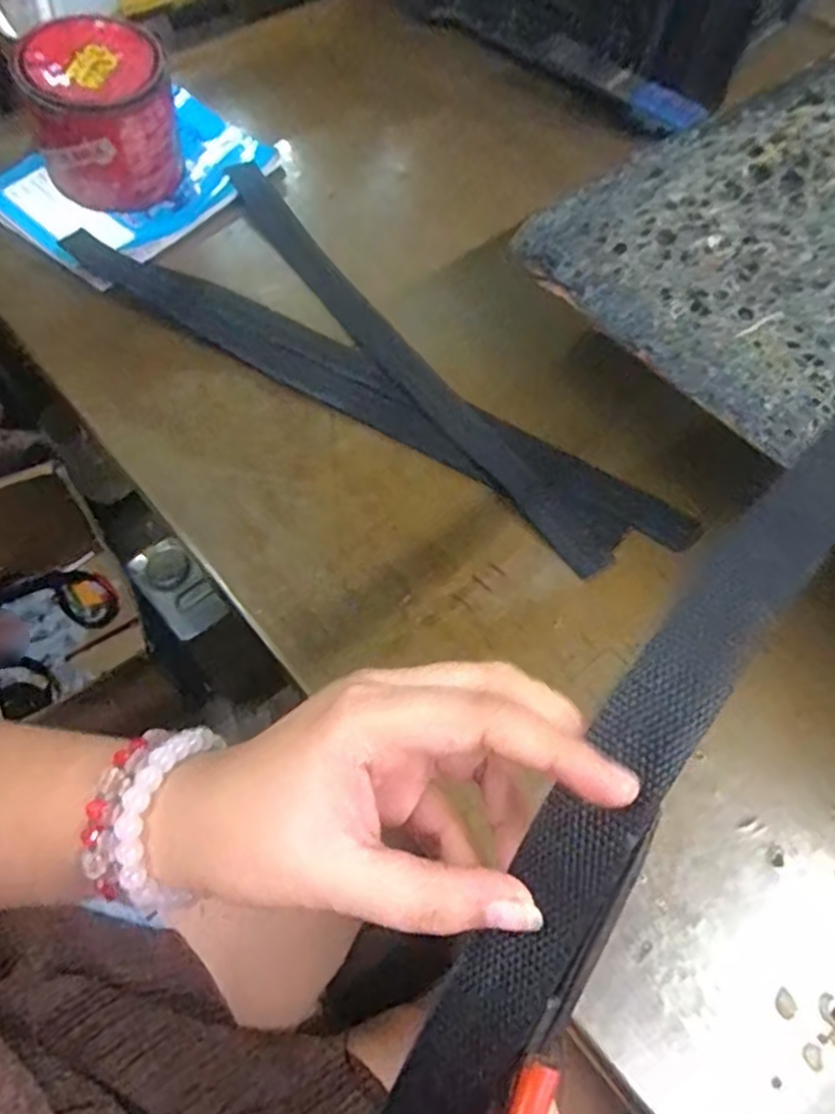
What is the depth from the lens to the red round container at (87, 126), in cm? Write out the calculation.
Edge pixels: (97, 15), (97, 211)
Physical span across the view ≈ 15.2 cm
Span in the image = 211 - 15 = 196 px
Focal length ≈ 710 px
Depth = focal length * physical span / span in the image = 710 * 15.2 / 196 = 55.1 cm
